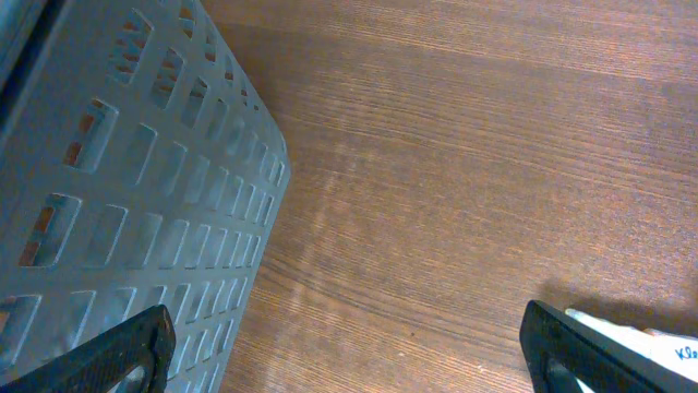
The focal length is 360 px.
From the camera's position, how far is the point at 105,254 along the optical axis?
148 millimetres

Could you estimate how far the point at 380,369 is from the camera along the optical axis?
12.18 inches

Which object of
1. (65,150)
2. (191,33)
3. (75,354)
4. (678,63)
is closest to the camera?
(75,354)

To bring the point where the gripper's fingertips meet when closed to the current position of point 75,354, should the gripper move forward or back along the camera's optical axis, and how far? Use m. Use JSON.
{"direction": "back", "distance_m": 0.029}

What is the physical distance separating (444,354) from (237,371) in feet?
0.64

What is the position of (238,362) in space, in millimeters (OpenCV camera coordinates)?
(-108, 158, 337)

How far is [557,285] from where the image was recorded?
295 millimetres

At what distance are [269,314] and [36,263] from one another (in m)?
0.24

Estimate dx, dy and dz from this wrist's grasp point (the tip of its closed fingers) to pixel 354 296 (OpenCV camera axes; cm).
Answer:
(0.5, 5.8, 23.3)

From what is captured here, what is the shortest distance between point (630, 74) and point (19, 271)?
0.44 metres

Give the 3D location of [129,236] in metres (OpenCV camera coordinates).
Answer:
(-0.101, 0.018, 0.159)

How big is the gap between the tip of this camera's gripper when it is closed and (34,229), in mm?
108

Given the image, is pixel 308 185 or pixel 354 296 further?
pixel 308 185

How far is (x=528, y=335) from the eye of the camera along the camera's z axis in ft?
0.30

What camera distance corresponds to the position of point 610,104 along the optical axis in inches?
12.54

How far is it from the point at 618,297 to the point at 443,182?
0.17 m

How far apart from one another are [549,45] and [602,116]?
0.09m

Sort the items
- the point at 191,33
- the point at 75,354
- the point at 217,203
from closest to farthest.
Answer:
the point at 75,354, the point at 191,33, the point at 217,203

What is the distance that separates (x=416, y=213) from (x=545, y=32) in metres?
0.22

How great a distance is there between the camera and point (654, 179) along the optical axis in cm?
29.7

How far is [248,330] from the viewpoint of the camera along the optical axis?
1.124 feet

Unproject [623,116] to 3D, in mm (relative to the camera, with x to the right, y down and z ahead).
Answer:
(244, -73, 314)

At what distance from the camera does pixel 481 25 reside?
0.36m

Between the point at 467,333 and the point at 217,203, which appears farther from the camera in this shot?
the point at 467,333

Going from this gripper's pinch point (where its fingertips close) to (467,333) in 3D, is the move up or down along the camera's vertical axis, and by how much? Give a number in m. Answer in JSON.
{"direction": "down", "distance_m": 0.082}

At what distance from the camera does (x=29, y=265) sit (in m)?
0.12
